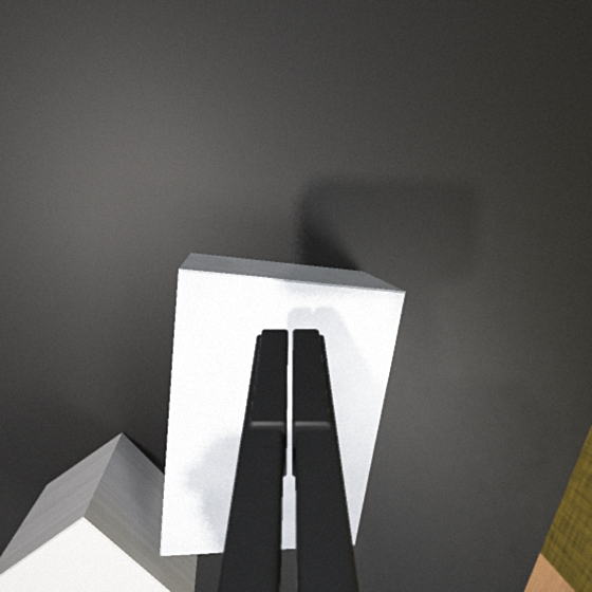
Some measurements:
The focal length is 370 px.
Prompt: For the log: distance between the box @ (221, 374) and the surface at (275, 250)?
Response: 7.0cm

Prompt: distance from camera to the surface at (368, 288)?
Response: 14.5cm

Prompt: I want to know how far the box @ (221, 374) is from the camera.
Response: 14.1cm

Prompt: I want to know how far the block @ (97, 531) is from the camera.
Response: 14.1cm

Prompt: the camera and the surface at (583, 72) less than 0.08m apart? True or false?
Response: false

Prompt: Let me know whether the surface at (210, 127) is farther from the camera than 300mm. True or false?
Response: false

